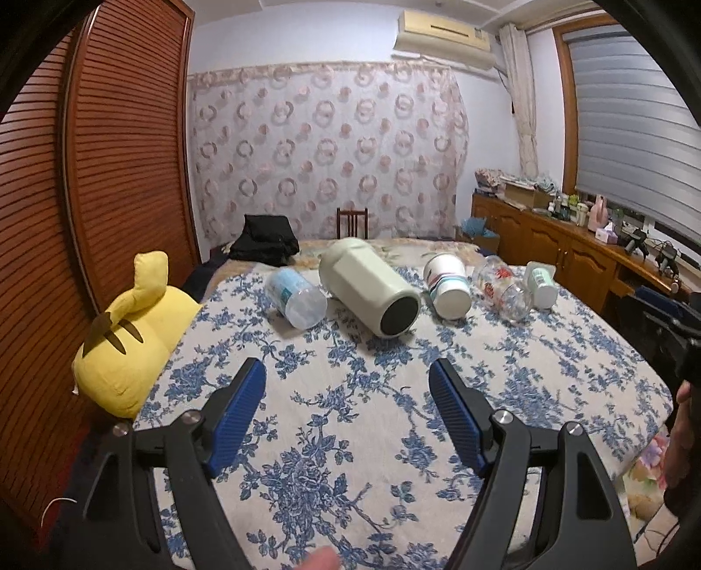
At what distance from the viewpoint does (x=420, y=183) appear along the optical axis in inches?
79.74

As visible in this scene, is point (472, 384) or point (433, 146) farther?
point (433, 146)

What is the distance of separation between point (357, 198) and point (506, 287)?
6.165 feet

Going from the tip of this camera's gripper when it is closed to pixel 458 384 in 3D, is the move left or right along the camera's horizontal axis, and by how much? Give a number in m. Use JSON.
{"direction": "right", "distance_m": 0.041}

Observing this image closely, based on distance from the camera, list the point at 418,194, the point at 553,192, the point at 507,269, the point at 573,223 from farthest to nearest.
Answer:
the point at 418,194 → the point at 553,192 → the point at 573,223 → the point at 507,269

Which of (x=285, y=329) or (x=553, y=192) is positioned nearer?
(x=285, y=329)

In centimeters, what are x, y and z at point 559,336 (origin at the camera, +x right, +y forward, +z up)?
(30.7, 29.9, -6.6)

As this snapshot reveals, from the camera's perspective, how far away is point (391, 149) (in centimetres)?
189.5

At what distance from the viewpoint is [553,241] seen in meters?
1.252

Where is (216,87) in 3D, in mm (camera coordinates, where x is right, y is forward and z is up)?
(-1046, 1485, 1614)

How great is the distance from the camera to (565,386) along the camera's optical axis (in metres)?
0.217

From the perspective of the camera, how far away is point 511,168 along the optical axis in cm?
192.3

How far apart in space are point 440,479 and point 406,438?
0.048 meters

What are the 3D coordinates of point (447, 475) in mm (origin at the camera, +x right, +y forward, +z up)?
(75, 159, -140)

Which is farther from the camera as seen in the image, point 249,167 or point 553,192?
point 249,167

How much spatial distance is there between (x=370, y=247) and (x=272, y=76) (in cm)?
206.1

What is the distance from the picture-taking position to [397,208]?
2119mm

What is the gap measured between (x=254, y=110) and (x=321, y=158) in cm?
68.6

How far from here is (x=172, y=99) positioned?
30.07 inches

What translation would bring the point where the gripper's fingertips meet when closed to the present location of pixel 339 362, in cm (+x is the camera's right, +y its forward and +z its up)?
(-0.9, 15.0, -4.1)

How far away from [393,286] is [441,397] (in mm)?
197

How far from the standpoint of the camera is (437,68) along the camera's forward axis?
155.8cm

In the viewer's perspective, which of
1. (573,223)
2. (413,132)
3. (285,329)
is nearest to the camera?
(285,329)

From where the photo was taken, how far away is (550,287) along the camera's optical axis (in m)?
0.345

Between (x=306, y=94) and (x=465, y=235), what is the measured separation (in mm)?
1642

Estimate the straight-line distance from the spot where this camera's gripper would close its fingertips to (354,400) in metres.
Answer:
0.123

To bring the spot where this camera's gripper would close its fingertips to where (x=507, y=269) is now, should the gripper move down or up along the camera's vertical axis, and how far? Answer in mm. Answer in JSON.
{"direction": "up", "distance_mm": 69}
